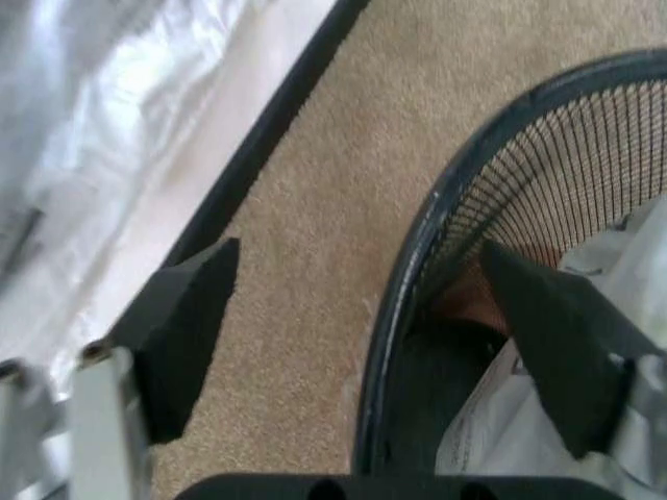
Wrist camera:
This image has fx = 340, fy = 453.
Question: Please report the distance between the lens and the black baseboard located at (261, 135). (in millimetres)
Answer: Around 376 millimetres.

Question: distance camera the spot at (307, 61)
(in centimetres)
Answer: Around 39.5 centimetres.

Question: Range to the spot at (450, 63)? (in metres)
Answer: Around 0.447 metres.

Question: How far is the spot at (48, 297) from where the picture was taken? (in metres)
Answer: Around 0.148 metres.

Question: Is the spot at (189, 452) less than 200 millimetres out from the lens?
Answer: No.

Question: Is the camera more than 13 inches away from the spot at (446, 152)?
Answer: Yes.

